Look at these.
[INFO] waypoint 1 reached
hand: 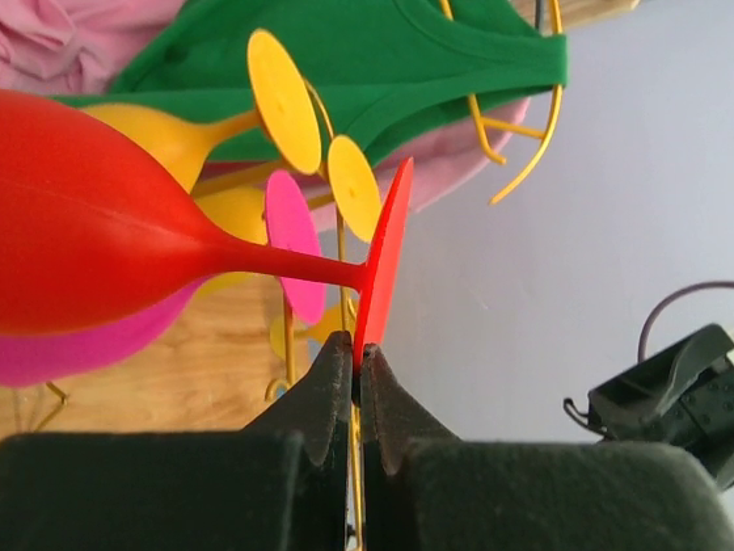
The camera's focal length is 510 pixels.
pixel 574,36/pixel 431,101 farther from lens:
pixel 574,36
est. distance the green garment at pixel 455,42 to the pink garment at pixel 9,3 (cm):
41.3
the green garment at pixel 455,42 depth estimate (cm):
44.9
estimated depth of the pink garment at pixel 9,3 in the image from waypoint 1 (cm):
46.9
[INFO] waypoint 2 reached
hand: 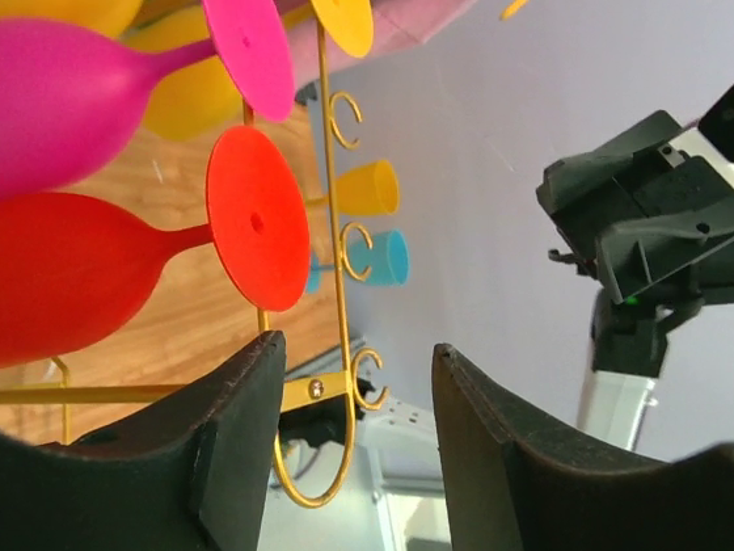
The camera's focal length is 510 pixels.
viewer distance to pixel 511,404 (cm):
9.6
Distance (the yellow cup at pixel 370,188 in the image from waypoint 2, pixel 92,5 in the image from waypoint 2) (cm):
52.4
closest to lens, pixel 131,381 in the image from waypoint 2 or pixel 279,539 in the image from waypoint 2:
pixel 131,381 in the image from waypoint 2
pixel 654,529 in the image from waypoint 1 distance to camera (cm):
3.1
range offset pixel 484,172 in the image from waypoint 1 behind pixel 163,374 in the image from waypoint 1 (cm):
30.4
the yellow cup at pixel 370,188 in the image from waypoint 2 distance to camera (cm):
75.7
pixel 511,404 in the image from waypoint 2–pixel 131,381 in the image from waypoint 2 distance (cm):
52.1
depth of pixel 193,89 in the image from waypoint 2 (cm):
34.2
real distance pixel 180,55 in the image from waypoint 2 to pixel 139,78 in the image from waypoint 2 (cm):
2.2
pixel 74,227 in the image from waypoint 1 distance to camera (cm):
13.4
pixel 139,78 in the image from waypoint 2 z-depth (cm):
22.6
